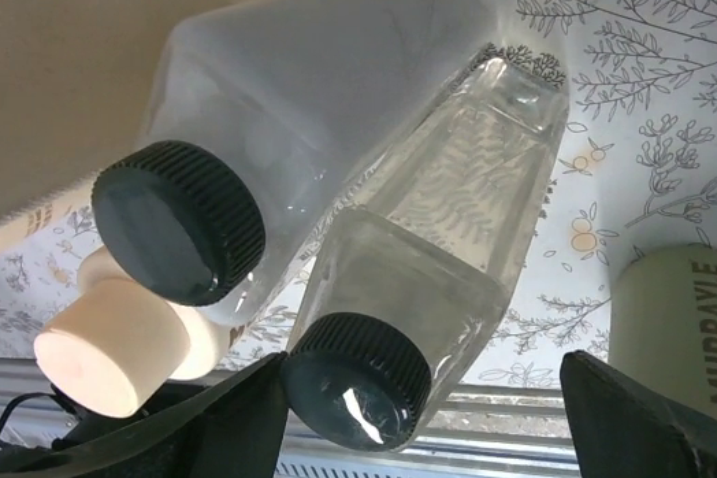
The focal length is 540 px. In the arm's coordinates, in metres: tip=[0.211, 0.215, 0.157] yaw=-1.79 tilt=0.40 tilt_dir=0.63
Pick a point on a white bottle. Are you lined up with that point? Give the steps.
White bottle: at (281, 96)
Spot straight below the gripper: (427, 362)
Gap right in the image ~ -0.028 m
Gap up in the image ~ 0.072 m
Image right, in the arm's axes = (cos(yaw), sin(yaw)) = (cos(-1.79), sin(-1.79)) = (-0.217, -0.976)
Image up, in the arm's axes = (-sin(yaw), cos(yaw)) = (0.976, -0.217)
Move = gap right * image right + gap up * image up = -0.028 * (-0.217, -0.976) + 0.072 * (0.976, -0.217) = (0.076, 0.012) m
Goal = tip + move = (0.211, 0.215) + (0.076, 0.012) = (0.287, 0.227) m
Length of the move = sqrt(0.076**2 + 0.012**2) = 0.077 m
Lined up (within 0.02 m)? 0.077 >= 0.02, so no
